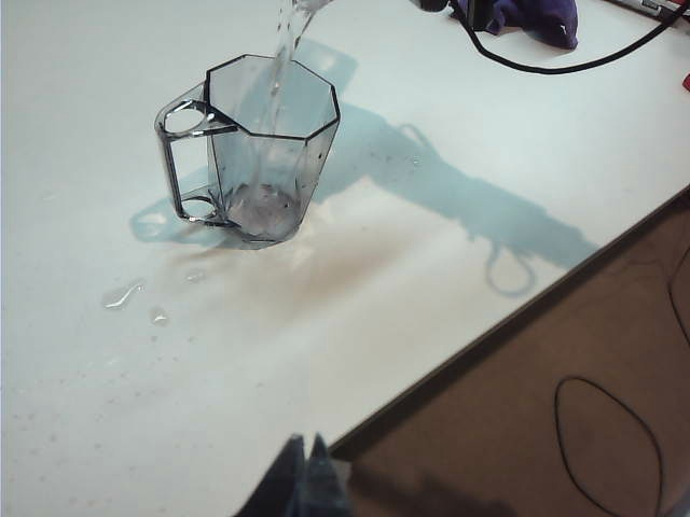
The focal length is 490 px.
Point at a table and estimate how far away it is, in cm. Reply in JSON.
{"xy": [323, 323], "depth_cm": 32.5}
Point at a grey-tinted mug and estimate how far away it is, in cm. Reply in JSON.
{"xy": [264, 150], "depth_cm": 28.5}
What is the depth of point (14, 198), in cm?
33.0
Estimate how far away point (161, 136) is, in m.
0.271
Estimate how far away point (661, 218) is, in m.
0.540
